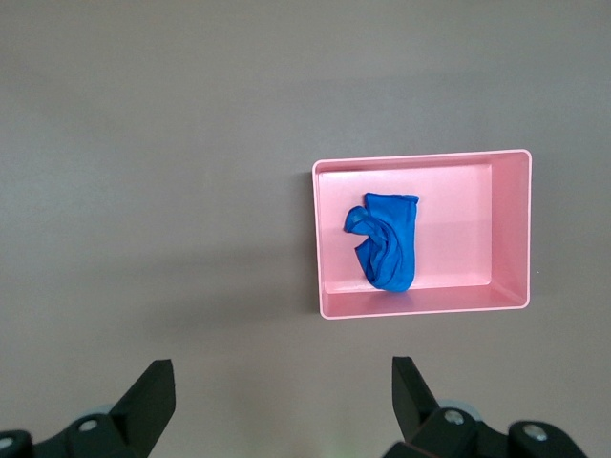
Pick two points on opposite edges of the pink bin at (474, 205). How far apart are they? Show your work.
Actual size ≈ 33.5 cm
Edge pixels: (317, 240), (529, 229)
Apparent size = √((529 − 317)² + (240 − 229)²) = 212 px
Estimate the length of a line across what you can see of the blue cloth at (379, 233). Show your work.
Actual size ≈ 15.9 cm
Edge pixels: (377, 287), (382, 195)
Apparent size = √((382 − 377)² + (287 − 195)²) = 92 px
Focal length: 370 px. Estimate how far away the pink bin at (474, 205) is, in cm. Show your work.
Depth = focal length × actual size / apparent size = 370 × 33.5 / 212 = 58.5 cm
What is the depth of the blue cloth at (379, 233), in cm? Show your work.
Depth = focal length × actual size / apparent size = 370 × 15.9 / 92 = 63.9 cm
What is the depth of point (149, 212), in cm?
64.9
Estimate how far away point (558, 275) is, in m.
0.651
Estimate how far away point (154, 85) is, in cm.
62.3
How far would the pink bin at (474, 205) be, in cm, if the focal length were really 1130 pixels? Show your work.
Depth = focal length × actual size / apparent size = 1130 × 33.5 / 212 = 178.6 cm
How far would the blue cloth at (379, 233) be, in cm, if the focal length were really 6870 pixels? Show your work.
Depth = focal length × actual size / apparent size = 6870 × 15.9 / 92 = 1187.3 cm
